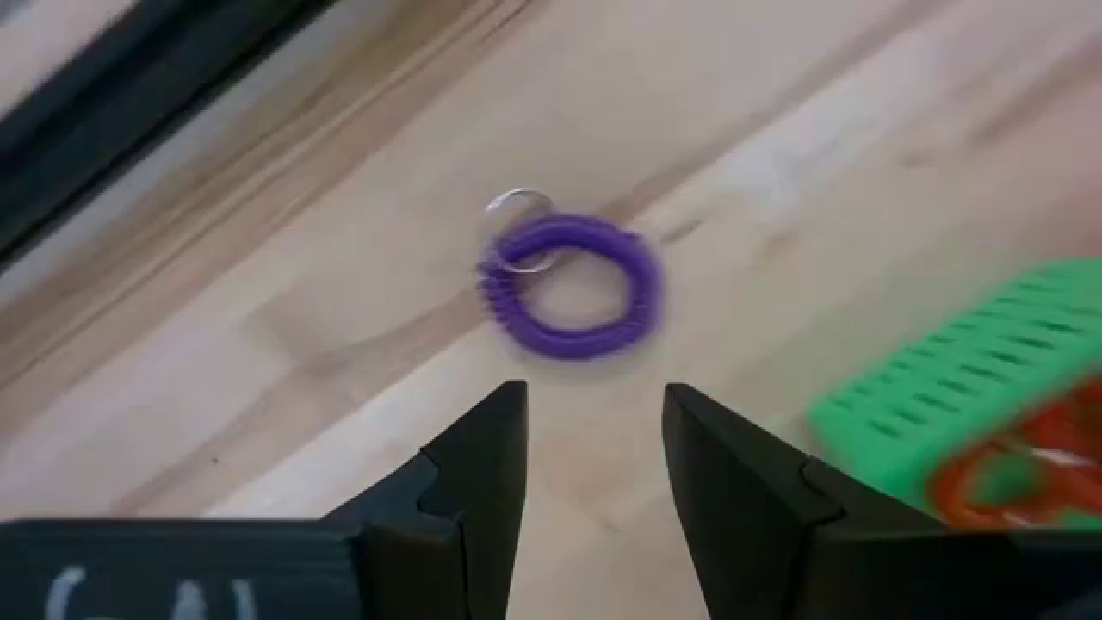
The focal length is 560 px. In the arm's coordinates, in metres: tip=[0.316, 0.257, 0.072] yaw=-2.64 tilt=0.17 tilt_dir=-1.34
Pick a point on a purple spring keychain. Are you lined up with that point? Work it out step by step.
Purple spring keychain: at (572, 285)
Going straight down, the gripper lands at: (580, 343)
Error right in the image ~ -0.002 m
Error up in the image ~ 0.017 m
Image right, in the arm's axes = (cos(yaw), sin(yaw)) = (cos(-2.64), sin(-2.64)) = (-0.877, -0.481)
Image up, in the arm's axes = (-sin(yaw), cos(yaw)) = (0.481, -0.877)
Move = error right * image right + error up * image up = -0.002 * (-0.877, -0.481) + 0.017 * (0.481, -0.877) = (0.010, -0.014) m
Target = tip + move = (0.316, 0.257) + (0.010, -0.014) = (0.326, 0.243) m
Length of the move = sqrt(0.010**2 + (-0.014)**2) = 0.017 m
Lined up (within 0.02 m)? 0.017 < 0.02, so yes
